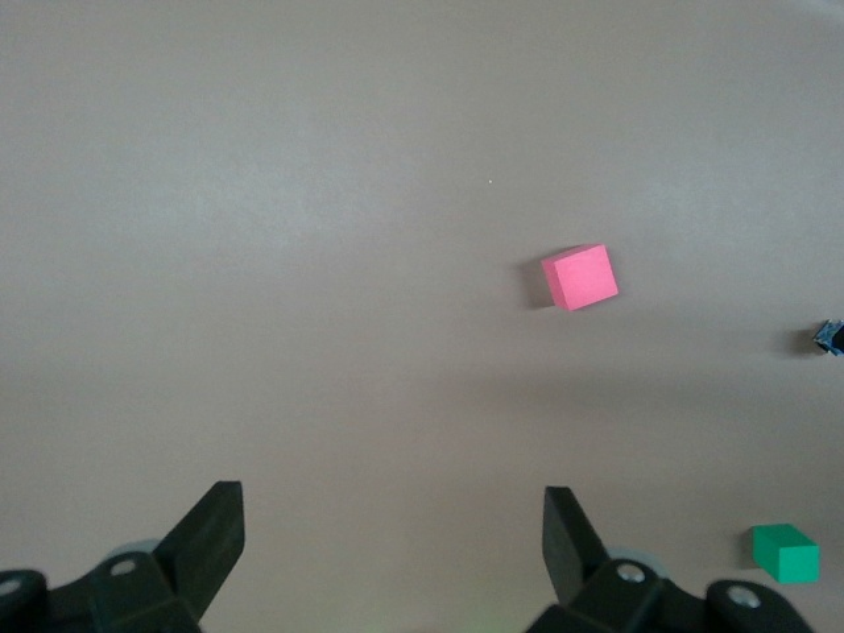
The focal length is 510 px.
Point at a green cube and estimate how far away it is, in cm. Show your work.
Pixel: (786, 553)
Edge pixels: (786, 524), (786, 582)
Size in pixels = 582 - 524 = 58 px
True size ≈ 7.2 cm
Depth = focal length * true size / size in pixels = 510 * 7.2 / 58 = 63.3 cm
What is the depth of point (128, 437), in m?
0.662
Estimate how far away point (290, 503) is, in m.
0.674
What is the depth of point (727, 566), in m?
0.688
